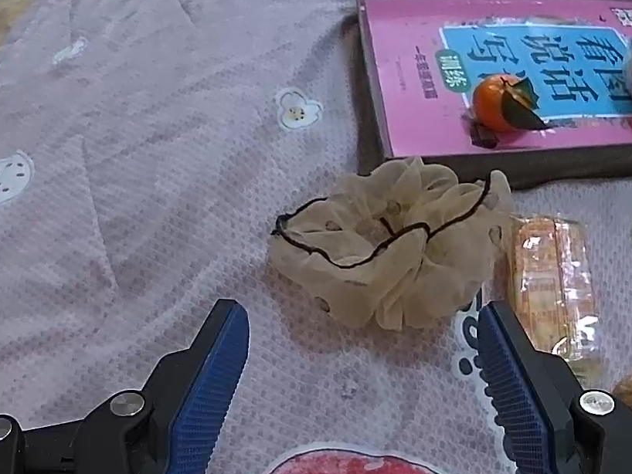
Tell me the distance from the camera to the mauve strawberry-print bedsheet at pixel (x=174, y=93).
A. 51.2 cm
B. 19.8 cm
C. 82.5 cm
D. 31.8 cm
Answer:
D
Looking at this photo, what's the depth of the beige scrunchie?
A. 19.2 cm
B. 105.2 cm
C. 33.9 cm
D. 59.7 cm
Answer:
A
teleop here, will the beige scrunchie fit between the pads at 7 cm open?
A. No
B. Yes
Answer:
A
